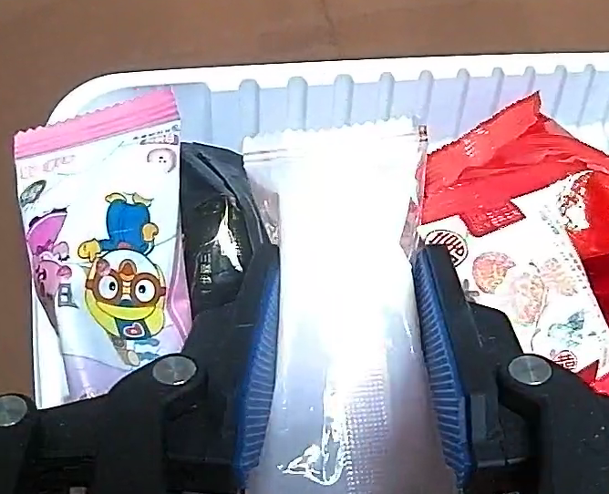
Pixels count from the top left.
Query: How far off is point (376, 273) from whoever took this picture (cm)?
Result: 11.8 centimeters.
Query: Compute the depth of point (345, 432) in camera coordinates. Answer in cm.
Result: 10.2 centimeters.
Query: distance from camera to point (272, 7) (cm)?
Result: 21.9 centimeters.
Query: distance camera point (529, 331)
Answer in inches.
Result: 4.8 inches.
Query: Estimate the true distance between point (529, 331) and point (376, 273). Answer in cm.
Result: 3.9 centimeters.
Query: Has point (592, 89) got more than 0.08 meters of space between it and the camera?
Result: Yes.
